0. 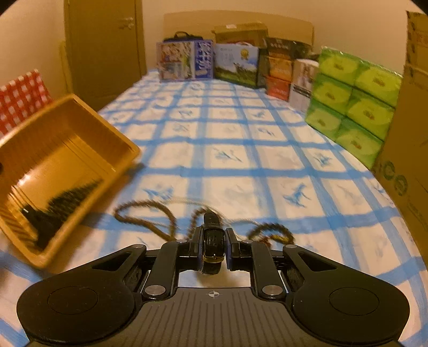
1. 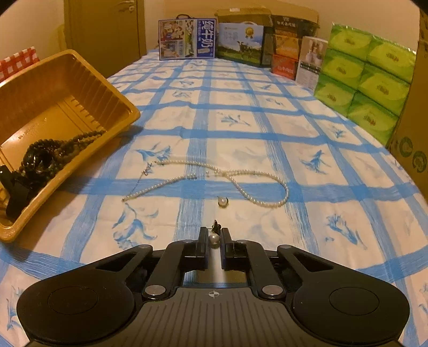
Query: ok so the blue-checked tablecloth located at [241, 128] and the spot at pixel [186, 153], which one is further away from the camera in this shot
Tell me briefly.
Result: The farther one is the blue-checked tablecloth located at [241, 128].
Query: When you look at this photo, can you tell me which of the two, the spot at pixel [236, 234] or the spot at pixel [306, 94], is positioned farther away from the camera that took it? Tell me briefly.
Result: That's the spot at pixel [306, 94].
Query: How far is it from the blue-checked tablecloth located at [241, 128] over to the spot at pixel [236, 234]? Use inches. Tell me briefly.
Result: My estimate is 7.9 inches.
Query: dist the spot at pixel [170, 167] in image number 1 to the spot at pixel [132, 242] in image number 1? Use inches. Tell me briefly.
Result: Just about 4.2 inches.
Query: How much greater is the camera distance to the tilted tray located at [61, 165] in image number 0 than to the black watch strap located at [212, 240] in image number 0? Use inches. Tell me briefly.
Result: It's 7.1 inches farther away.
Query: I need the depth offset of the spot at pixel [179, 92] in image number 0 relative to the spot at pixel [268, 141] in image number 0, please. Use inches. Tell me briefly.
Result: About 12.3 inches further away.
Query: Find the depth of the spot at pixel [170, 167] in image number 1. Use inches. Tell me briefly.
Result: Looks like 9.6 inches.
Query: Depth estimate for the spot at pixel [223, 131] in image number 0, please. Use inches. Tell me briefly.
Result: Estimated at 19.1 inches.
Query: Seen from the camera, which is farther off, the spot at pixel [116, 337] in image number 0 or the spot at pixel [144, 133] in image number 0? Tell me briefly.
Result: The spot at pixel [144, 133] in image number 0 is further away.
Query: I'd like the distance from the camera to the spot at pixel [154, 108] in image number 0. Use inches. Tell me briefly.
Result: It's roughly 24.5 inches from the lens.
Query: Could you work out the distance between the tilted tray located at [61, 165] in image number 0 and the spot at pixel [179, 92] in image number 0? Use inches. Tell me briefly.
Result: Best guess: 23.7 inches.
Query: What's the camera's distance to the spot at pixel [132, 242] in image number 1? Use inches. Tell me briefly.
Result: It's roughly 6.6 inches from the lens.
